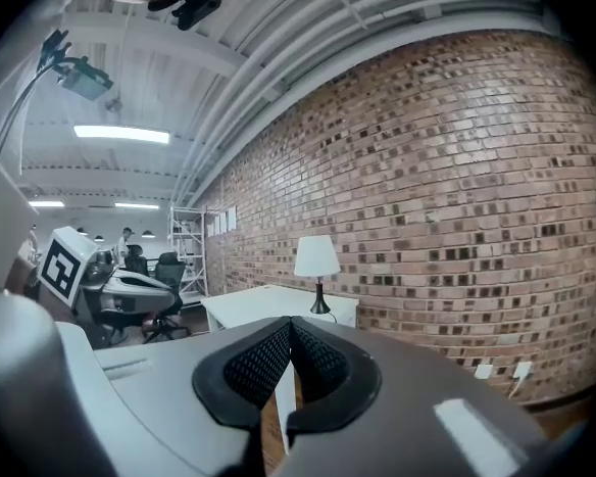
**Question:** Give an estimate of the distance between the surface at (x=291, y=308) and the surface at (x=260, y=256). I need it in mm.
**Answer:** Best guess: 779 mm.

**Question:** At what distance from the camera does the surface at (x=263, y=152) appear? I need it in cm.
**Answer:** It's about 144.7 cm away.

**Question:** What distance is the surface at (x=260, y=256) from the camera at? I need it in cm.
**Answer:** 144.3 cm.

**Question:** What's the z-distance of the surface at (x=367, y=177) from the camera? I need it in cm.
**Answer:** I'd say 79.9 cm.

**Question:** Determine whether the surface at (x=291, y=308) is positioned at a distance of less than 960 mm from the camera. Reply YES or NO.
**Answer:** YES

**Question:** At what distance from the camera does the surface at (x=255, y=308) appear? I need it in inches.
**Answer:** The depth is 30.3 in.

